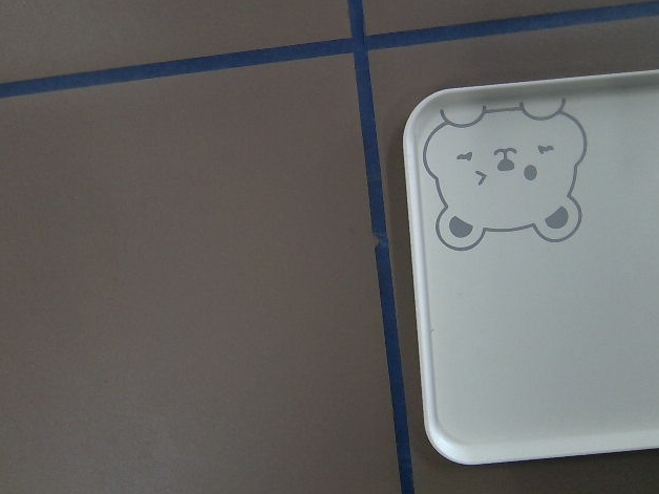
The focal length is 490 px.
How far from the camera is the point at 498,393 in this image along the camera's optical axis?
355 millimetres

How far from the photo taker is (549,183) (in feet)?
1.121

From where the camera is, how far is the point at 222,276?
355 mm

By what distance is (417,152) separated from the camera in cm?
34.0

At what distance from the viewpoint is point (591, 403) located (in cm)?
35.5

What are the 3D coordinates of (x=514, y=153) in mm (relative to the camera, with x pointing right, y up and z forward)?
(129, 65, 340)

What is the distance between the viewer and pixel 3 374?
0.365m

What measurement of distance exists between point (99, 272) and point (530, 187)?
0.315m

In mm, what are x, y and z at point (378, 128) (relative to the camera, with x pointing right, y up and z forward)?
(34, 83, 342)

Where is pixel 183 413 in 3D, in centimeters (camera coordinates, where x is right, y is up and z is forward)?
(-11.0, -12.5, 36.5)

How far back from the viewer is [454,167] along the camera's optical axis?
0.342m

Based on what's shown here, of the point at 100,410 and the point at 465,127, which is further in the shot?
the point at 100,410

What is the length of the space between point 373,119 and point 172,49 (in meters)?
0.147

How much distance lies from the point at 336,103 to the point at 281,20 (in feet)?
0.220

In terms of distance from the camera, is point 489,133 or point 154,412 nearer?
point 489,133

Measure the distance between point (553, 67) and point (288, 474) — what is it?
0.351 m

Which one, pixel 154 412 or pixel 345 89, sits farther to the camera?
pixel 154 412

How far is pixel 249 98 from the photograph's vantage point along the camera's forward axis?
341 millimetres

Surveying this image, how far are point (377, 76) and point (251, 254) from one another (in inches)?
6.04

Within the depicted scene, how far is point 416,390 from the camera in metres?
0.360

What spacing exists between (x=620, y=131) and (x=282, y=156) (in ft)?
0.772
